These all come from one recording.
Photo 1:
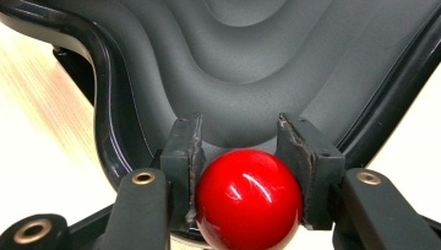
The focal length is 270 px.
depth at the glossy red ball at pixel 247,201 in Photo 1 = 2.9 inches
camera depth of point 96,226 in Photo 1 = 2.6 inches
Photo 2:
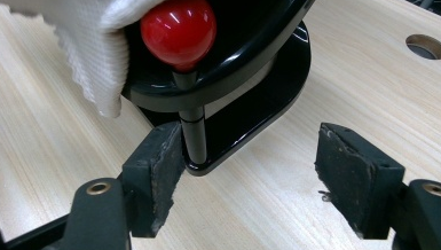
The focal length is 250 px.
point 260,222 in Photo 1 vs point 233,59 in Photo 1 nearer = point 260,222 in Photo 1
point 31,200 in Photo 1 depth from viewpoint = 8.3 inches
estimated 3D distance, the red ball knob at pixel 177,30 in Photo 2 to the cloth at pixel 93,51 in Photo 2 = 2.2 inches
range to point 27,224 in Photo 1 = 2.2 inches
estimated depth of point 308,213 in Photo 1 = 3.1 inches
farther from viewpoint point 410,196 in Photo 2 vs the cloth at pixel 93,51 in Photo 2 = the cloth at pixel 93,51 in Photo 2
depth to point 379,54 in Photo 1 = 5.6 inches
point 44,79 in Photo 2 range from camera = 10.9 inches
